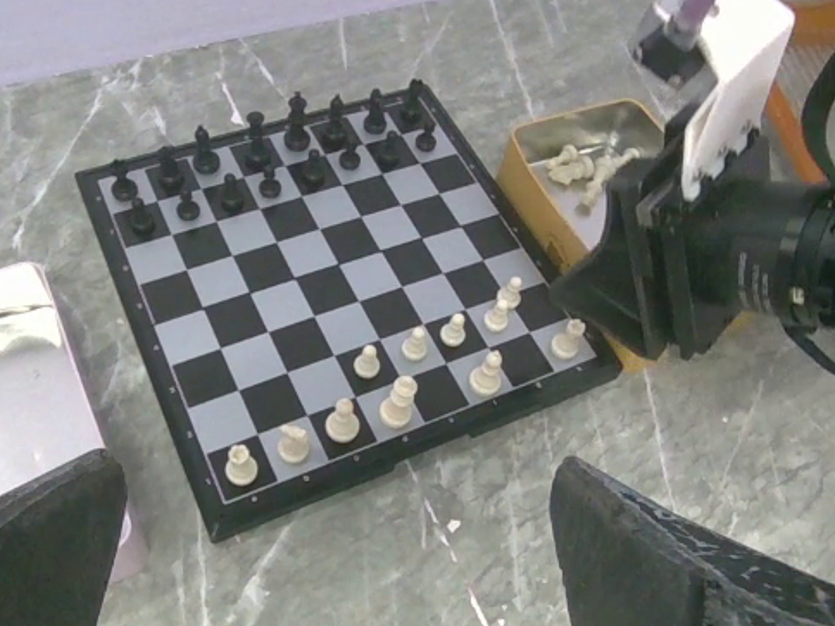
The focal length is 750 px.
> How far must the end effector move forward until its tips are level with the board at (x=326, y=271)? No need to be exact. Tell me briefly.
About 290 millimetres.
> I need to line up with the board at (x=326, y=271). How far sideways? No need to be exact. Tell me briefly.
Probably 23 millimetres to the left.
